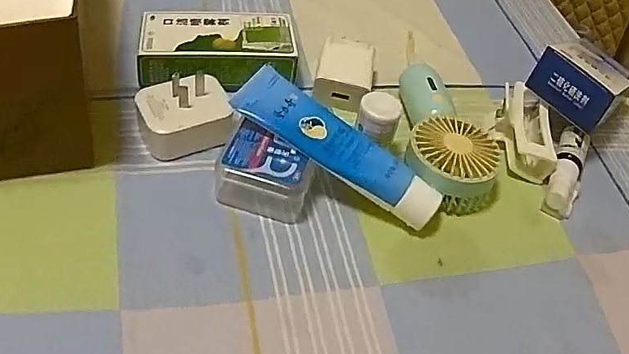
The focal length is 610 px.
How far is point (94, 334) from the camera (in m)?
0.303
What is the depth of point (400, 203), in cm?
35.8
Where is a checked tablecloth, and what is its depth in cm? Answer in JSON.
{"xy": [226, 325], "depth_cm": 31.8}
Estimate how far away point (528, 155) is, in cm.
40.1
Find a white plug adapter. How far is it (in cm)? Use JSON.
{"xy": [178, 114], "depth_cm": 37.8}
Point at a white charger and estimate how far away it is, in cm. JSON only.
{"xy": [345, 75], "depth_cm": 42.6}
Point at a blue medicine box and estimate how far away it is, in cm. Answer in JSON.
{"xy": [575, 86], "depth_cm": 40.4}
